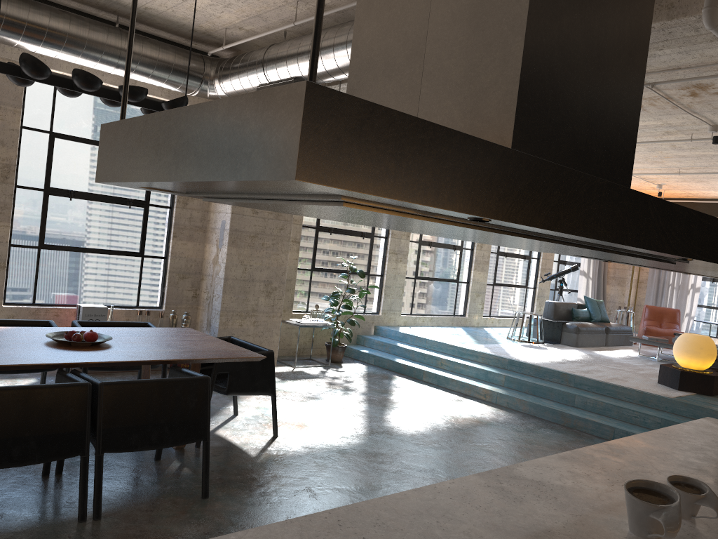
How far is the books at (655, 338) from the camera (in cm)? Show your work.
Edges: (642, 336), (669, 340)
True size ≈ 44.0 cm
Size in pixels = √((669 - 642)² + (340 - 336)²) = 27 px
Focal length ≈ 620 px
Depth = focal length × true size / size in pixels = 620 × 44.0 / 27 = 1010.4 cm
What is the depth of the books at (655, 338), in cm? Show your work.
Edges: (642, 337), (668, 340)
True size ≈ 43.2 cm
Size in pixels = √((668 - 642)² + (340 - 337)²) = 26 px
Depth = focal length × true size / size in pixels = 620 × 43.2 / 26 = 1030.2 cm
